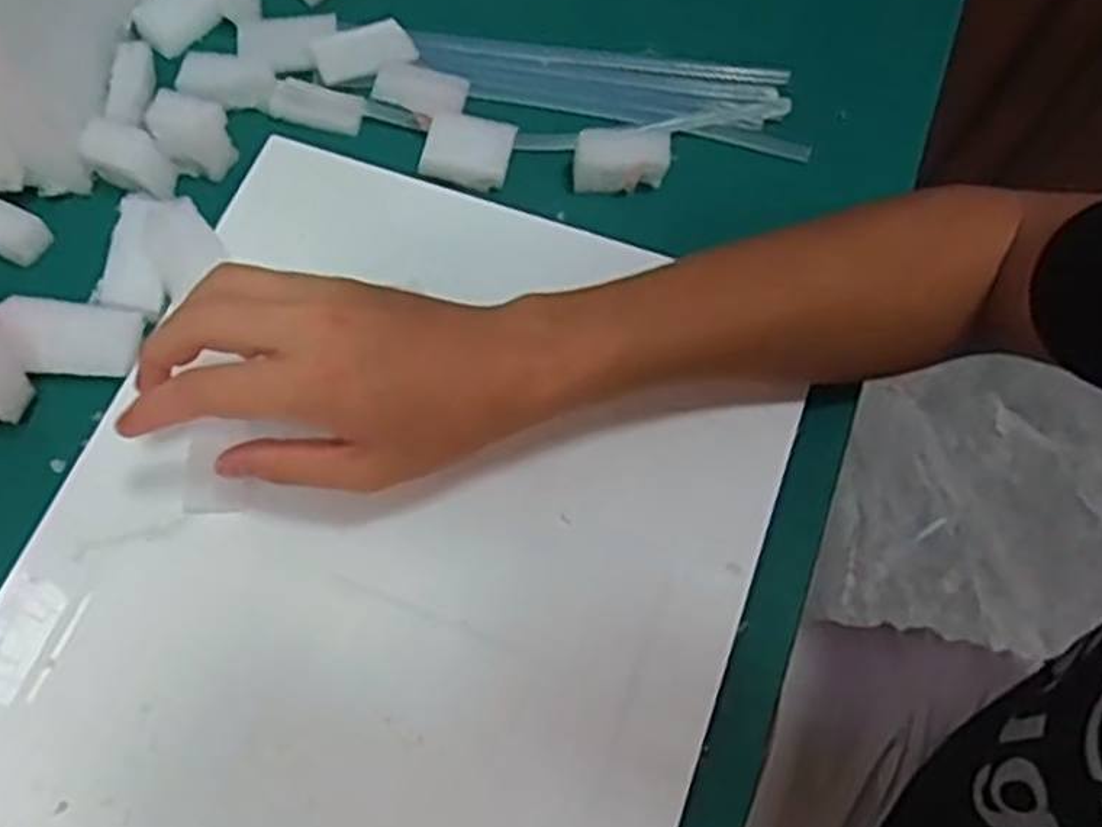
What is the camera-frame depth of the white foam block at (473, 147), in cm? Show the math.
Edges: (423, 144), (508, 166)
Physical span across the line of sight ≈ 4.5 cm
Apparent span = √((508 - 423)² + (166 - 144)²) = 88 px
Focal length ≈ 970 px
Distance from the camera = focal length × physical span / apparent span = 970 × 4.5 / 88 = 49.6 cm
